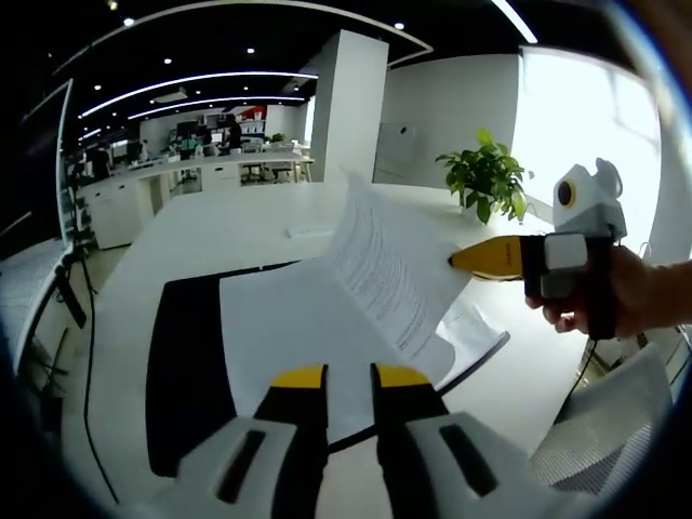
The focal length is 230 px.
Prompt: How much deeper does the point at (176, 152) sit in the image than the point at (249, 366)? Give it in m.
Response: 3.67

Prompt: How much deeper does the point at (186, 140) sit in the image than the point at (282, 251)? Give it in m.
Response: 3.40

Prompt: How much deeper does the point at (531, 191) sit in the image than the point at (330, 210)? Give it in m.
Response: 0.98

